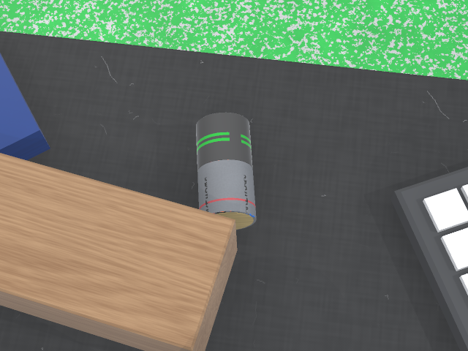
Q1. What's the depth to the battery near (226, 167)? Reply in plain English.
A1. The battery near (226, 167) appears at a camera distance of 32.8 cm.

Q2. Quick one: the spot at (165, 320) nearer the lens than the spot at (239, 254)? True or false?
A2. True

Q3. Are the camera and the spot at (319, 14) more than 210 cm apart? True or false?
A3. False

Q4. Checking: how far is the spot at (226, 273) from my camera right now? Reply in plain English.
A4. Relative to the camera, the spot at (226, 273) sits at a depth of 32.1 cm.

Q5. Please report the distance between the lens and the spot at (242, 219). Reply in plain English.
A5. The depth at the spot at (242, 219) is 32.9 cm.

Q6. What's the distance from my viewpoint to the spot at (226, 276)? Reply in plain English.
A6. The camera is separated from the spot at (226, 276) by 32.4 cm.

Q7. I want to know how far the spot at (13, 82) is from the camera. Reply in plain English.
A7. The spot at (13, 82) sits 35.5 cm from the camera.

